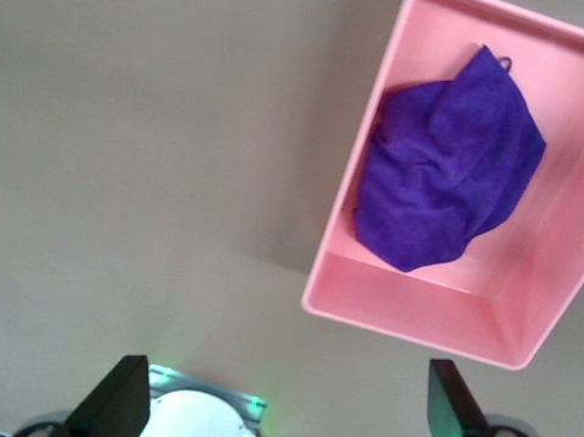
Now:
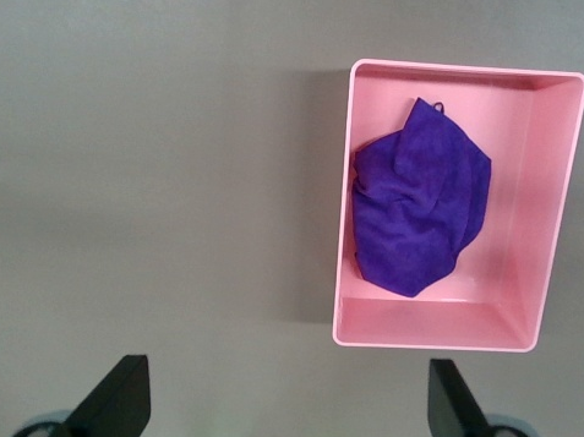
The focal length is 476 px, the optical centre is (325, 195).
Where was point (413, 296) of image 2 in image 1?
[406, 271]
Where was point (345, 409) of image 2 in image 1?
[301, 360]
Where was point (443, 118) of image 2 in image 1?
[506, 78]
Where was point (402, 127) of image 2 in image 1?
[452, 78]
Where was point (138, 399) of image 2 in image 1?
on the gripper
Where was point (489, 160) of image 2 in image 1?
[543, 145]
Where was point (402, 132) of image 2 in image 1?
[450, 84]
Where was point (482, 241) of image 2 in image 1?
[503, 232]
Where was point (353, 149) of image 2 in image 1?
[385, 89]
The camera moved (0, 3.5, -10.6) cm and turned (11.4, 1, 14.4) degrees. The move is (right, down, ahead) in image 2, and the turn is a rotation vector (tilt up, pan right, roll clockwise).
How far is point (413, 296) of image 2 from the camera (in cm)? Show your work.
Same point in image 1: (406, 271)
Lens distortion: small
Corrected for the turn = (406, 271) rotated by (-11.4, -1, -14.4) degrees = (431, 348)
Shift in y = 348 - 296 = 52 px
Pixels from centre = 348 - 195 = 153 px
Depth = (focal length · move down - pixels from centre · move ahead) / shift = (476 · 3.5 - 153 · (-10.6)) / 52 = (1666 - (-1621.8)) / 52 = 3287.8 / 52 = 63.2 cm
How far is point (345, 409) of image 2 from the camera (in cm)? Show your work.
Same point in image 1: (301, 360)
Lens distortion: small
Corrected for the turn = (301, 360) rotated by (-11.4, -1, -14.4) degrees = (349, 477)
Shift in y = 477 - 409 = 68 px
Pixels from centre = 477 - 195 = 282 px
Depth = (focal length · move down - pixels from centre · move ahead) / shift = (476 · 3.5 - 282 · (-10.6)) / 68 = (1666 - (-2989.2)) / 68 = 4655.2 / 68 = 68.5 cm
